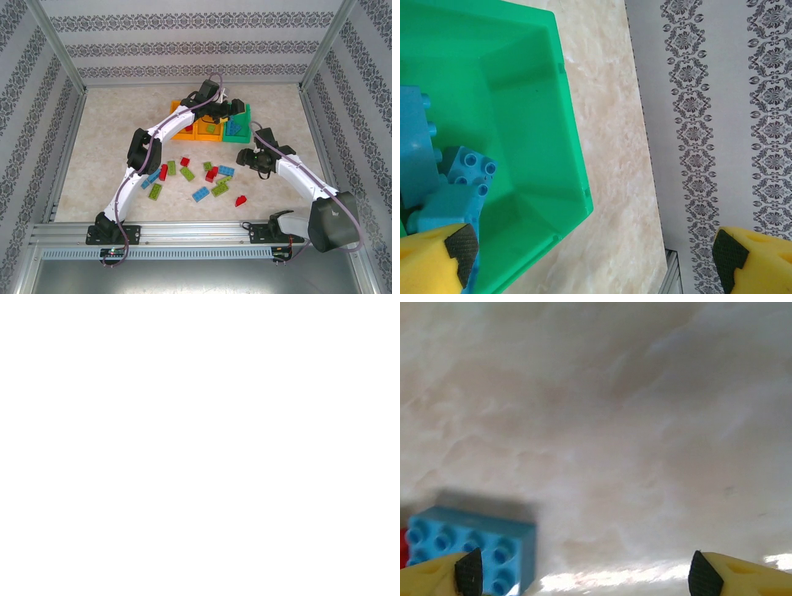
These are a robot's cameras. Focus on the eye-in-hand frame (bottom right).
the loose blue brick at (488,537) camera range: 15.7 cm
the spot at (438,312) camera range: 16.7 cm
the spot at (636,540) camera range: 15.9 cm
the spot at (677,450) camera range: 14.8 cm
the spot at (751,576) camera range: 7.5 cm
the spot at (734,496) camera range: 14.5 cm
